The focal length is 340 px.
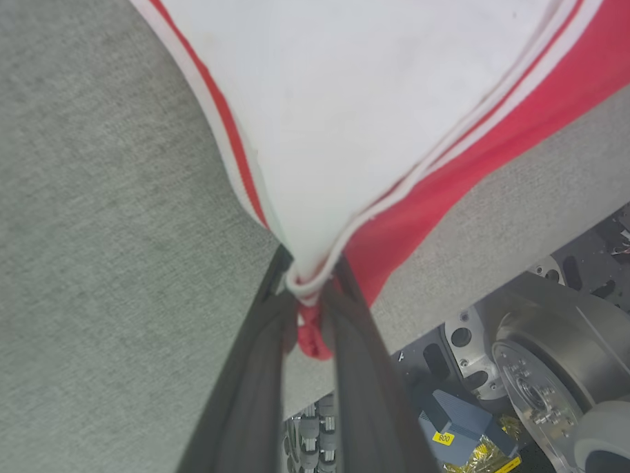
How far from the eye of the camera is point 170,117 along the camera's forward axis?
4.01 inches

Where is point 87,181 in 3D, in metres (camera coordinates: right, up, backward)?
(-0.069, 0.017, -0.103)

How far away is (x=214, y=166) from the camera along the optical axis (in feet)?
0.357

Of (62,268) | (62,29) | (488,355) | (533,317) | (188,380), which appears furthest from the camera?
(488,355)

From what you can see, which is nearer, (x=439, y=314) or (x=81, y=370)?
(x=81, y=370)

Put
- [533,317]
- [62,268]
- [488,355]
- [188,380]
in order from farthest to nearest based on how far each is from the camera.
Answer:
[488,355], [533,317], [188,380], [62,268]

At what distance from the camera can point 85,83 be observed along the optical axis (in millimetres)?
95

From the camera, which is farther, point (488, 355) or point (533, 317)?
point (488, 355)

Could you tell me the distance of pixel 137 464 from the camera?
5.70 inches

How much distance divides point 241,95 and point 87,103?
0.044m

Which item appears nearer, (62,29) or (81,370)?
(62,29)

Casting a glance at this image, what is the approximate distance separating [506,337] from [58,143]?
41.3 centimetres

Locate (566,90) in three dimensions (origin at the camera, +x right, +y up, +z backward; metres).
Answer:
(0.092, 0.054, -0.118)

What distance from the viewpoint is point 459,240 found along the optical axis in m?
0.139

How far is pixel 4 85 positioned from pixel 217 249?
76 millimetres

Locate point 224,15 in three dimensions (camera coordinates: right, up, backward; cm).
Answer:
(-2.5, 6.1, -9.0)

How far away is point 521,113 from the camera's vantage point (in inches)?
4.54

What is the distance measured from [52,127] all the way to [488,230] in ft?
0.509

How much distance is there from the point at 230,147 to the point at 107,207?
43mm

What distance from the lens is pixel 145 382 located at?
0.430 ft

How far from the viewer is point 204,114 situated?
10.4 centimetres

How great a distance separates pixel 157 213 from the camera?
11.0 centimetres

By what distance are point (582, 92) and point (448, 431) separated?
43.6 cm
